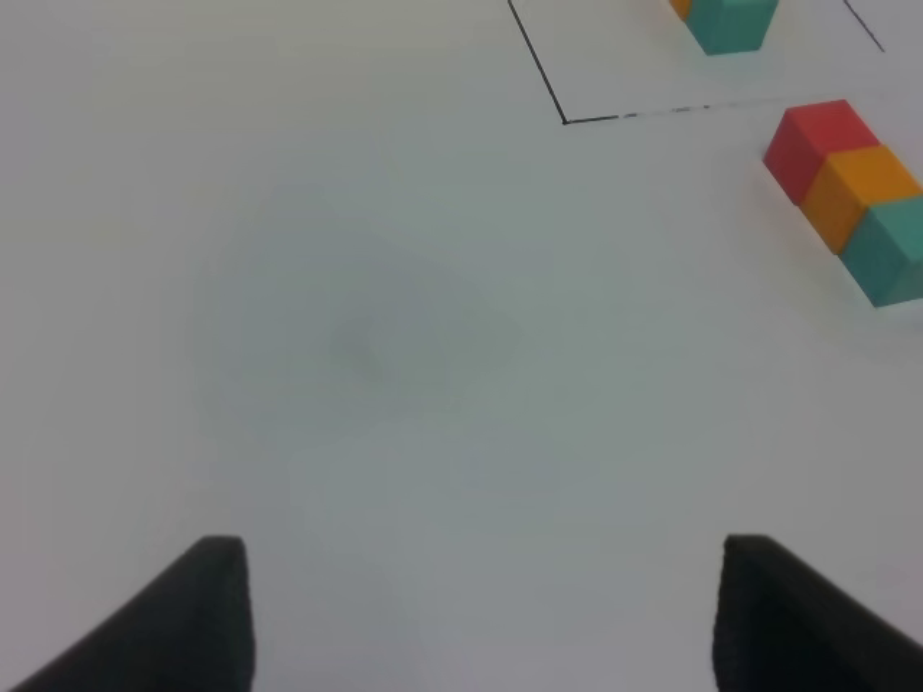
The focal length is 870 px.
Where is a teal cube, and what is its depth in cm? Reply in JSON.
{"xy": [723, 25], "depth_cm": 55.9}
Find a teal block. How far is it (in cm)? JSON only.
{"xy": [883, 255], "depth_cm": 44.1}
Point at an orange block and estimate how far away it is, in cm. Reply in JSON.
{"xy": [857, 179], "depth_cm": 45.6}
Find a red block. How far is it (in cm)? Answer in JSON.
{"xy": [815, 130], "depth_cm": 47.9}
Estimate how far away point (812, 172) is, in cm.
47.7
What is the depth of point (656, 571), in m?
0.36
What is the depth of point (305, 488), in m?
0.37
